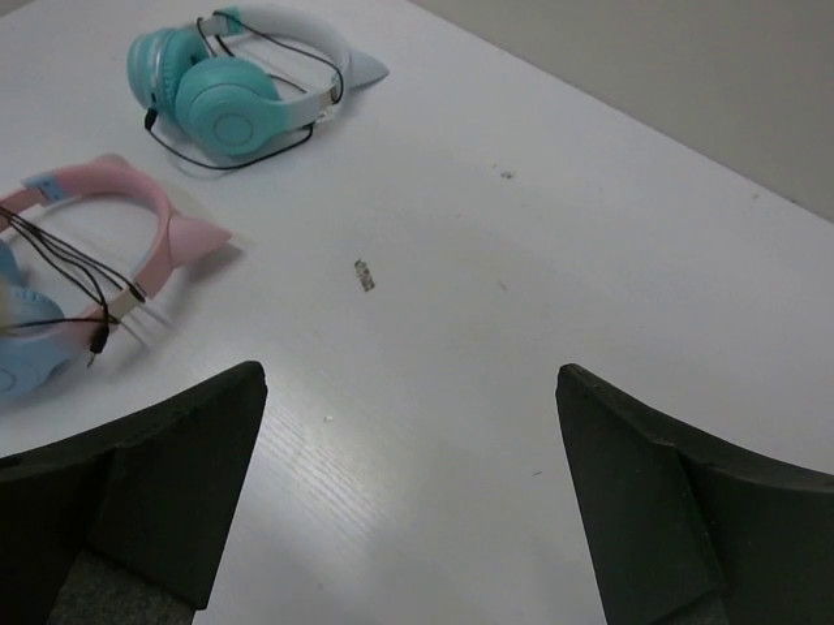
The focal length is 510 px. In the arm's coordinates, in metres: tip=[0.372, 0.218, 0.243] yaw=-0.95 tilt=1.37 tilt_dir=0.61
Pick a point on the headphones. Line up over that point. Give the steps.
Headphones: at (222, 100)
Where the gripper would land: (417, 497)
Error right in the image ≈ -0.165 m
Error up in the image ≈ 0.300 m
Image right, in the arm's axes = (cos(yaw), sin(yaw)) = (cos(-0.95), sin(-0.95)) = (0.582, -0.813)
Image up, in the arm's axes = (-sin(yaw), cos(yaw)) = (0.813, 0.582)
Move = error right × image right + error up × image up = -0.165 × (0.582, -0.813) + 0.300 × (0.813, 0.582) = (0.148, 0.309) m
New position = tip + move = (0.372, 0.218) + (0.148, 0.309) = (0.520, 0.527) m
Distance to move = √(0.148² + 0.309²) = 0.343 m
Lined up before the move (within 0.02 m)? 0.343 ≥ 0.02, so no
